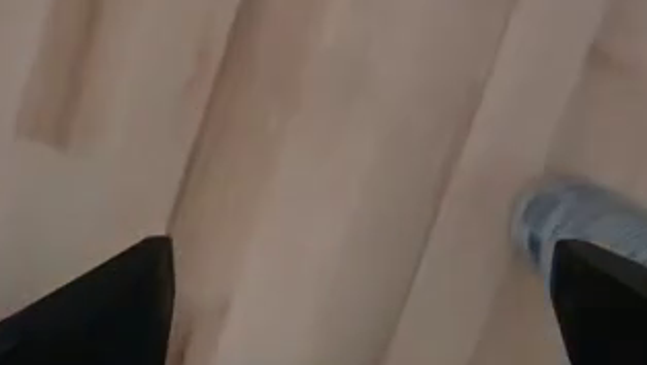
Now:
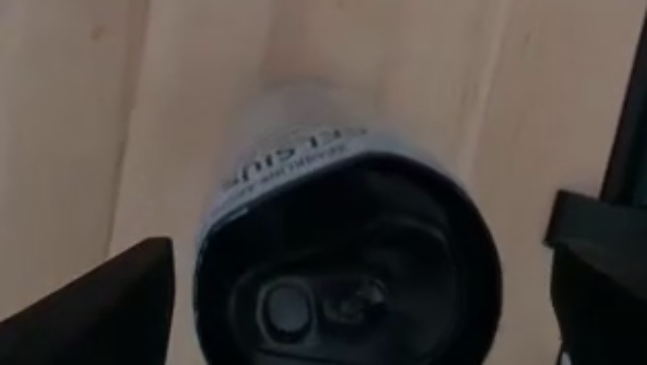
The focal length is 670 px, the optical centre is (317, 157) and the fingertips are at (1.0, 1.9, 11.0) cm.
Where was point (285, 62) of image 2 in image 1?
[561, 167]
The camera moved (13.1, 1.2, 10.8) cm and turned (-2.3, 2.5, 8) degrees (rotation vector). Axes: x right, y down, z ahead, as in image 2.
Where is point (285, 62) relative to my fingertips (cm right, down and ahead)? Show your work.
In image 1: (561, 167)
Lens distortion: small
Without the rotation = (561, 167) rotated by (2.3, -2.5, -8) degrees = (526, 109)
Disparity in x = 526 - 285 = 241 px
Pixels from centre = 526 - 317 = 209 px
Depth = (focal length * move right - pixels from centre * move ahead) / disparity = (670 * 13.1 - 209 * 10.8) / 241 = (8777 - 2257.2) / 241 = 6519.8 / 241 = 27.1 cm
Right of the camera = (x - centre x) * depth / focal length = (285 - 317) * 27.1 / 670 = -1.3 cm
Down from the camera = (y - centre y) * depth / focal length = (62 - 157) * 27.1 / 670 = -3.8 cm
From the fingertips = (right, down, depth) - fingertips = (-1.3, -3.8, 27.1) - (1.0, 1.9, 11.0) = (-2.3, -5.7, 16.1) cm
If I closed now, would that point be between the fingertips? no
